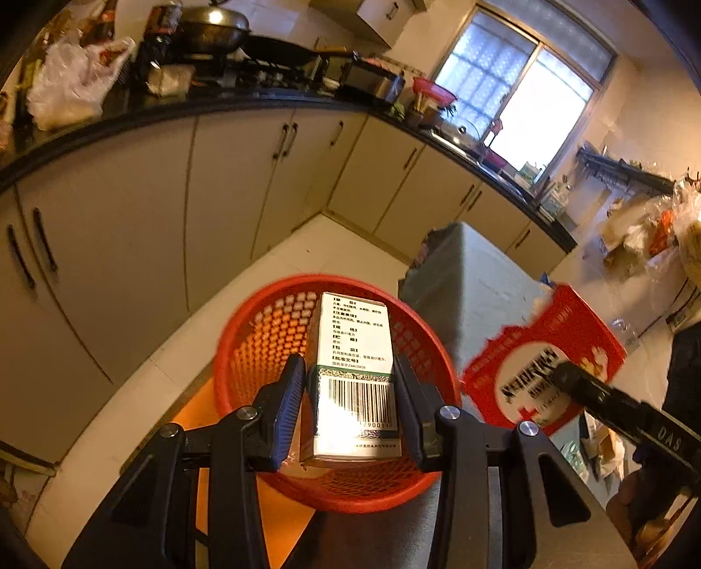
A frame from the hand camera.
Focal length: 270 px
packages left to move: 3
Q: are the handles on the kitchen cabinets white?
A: no, they're dark
Q: How far back from the lens is the spot at (543, 372) (centimetres)?
A: Approximately 13.1 cm
Q: Give me the difference in range between the spot at (530, 98) and the white medicine box at (355, 377), the first being farther. Give it in centimetres.
A: Approximately 111.8 cm
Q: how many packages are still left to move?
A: 3 packages
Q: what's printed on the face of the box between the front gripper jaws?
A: It has small dark printed text with a barcode below it.
Q: please estimate depth for the spot at (193, 416)
Give it in centimetres.
A: Approximately 26.1 cm
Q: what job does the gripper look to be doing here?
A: moving packages into or out of a basket
